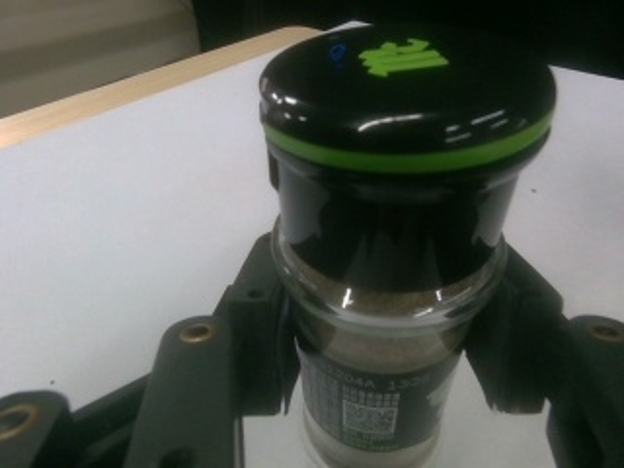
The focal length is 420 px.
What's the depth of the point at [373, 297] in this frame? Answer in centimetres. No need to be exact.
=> Somewhere near 6 cm.
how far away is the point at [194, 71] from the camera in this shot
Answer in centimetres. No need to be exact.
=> Around 46 cm.
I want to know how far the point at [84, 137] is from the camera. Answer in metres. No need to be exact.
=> The camera is 0.31 m from the point at [84, 137].
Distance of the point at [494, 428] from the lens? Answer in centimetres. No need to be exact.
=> 15 cm or so.
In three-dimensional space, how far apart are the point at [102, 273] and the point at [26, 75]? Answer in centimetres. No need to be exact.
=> I'd say 138 cm.
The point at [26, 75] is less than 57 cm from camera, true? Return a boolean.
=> False
